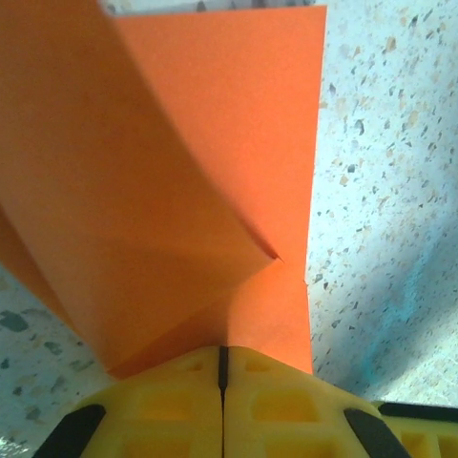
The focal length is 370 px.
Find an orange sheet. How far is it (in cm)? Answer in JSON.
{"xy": [133, 153], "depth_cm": 5.9}
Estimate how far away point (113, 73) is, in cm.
5.3
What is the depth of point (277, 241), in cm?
8.7
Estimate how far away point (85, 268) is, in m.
0.063
